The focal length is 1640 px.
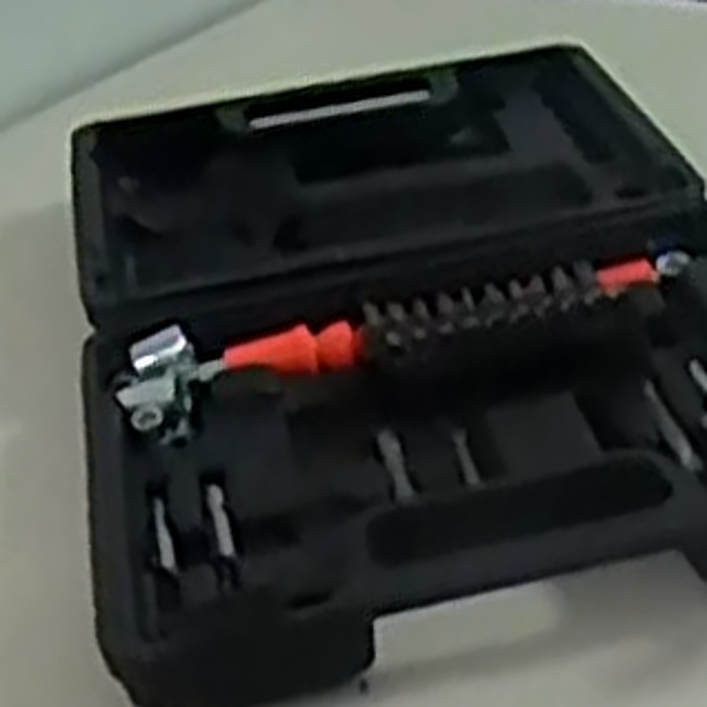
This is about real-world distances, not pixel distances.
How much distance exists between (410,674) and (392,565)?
0.029 m

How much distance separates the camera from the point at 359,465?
0.470m

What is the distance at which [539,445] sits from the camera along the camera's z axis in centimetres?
44.6

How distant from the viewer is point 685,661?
39.6 cm

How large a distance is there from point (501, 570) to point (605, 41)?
20.62 inches

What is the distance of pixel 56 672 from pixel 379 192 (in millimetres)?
256

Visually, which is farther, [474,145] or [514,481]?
[474,145]

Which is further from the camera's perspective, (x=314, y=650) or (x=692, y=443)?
(x=692, y=443)

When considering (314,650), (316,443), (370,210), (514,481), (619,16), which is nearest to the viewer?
(314,650)

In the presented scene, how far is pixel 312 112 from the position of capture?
0.648 metres

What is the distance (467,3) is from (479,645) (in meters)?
0.509

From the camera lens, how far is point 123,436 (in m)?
0.480

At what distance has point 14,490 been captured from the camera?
0.500m

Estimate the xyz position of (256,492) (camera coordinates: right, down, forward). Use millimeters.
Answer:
(-27, 39, 466)

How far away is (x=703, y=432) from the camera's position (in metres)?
0.448

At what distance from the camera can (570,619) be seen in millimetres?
409

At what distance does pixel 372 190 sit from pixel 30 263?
0.140 m

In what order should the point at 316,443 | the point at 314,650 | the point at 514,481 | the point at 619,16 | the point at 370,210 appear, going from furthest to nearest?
the point at 619,16
the point at 370,210
the point at 316,443
the point at 514,481
the point at 314,650

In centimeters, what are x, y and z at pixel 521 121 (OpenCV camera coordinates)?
(6.8, -9.4, 66.3)

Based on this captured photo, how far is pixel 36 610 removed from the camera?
44.3cm

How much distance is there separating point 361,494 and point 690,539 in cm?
9.7

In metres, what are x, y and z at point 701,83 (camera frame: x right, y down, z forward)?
(0.185, -0.144, 0.865)

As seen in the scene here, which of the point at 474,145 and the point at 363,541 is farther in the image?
the point at 474,145
